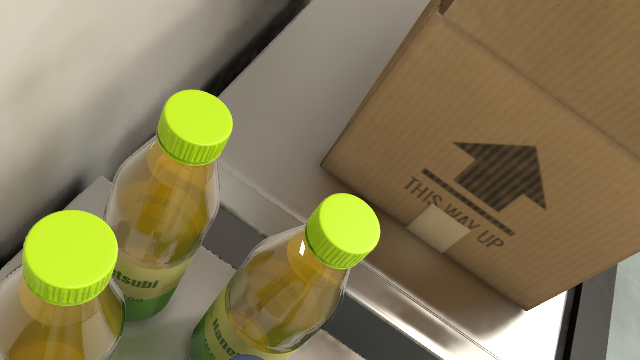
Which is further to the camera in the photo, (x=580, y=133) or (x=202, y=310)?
(x=202, y=310)

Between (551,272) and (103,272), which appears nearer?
(103,272)

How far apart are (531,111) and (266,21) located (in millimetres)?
477

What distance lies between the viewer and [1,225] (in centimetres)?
45.4

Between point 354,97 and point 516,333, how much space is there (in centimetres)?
32.3

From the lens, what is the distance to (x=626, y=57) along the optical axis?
420mm

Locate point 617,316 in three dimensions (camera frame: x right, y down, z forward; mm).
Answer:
(1000, 459, 2007)

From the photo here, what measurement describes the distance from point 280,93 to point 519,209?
288 mm

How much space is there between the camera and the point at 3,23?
0.966 feet

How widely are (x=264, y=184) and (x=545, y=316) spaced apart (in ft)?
1.127

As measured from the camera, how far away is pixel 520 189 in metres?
0.545

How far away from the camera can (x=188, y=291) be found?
51.9 centimetres

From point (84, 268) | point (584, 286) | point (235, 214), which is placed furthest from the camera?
point (584, 286)

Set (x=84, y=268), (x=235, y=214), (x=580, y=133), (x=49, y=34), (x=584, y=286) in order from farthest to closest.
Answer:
(x=584, y=286) → (x=235, y=214) → (x=580, y=133) → (x=49, y=34) → (x=84, y=268)

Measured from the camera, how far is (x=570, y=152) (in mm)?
498

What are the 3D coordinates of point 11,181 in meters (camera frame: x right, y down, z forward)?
(-0.217, 0.001, 0.420)

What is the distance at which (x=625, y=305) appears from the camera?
2052 mm

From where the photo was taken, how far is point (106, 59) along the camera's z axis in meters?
0.434

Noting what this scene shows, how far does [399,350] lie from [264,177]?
22.0 centimetres

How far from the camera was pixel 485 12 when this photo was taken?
44.7cm

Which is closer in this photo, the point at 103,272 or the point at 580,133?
the point at 103,272

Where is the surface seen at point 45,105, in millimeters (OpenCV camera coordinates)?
(-180, -49, 393)

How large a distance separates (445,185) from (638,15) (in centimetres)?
23.5
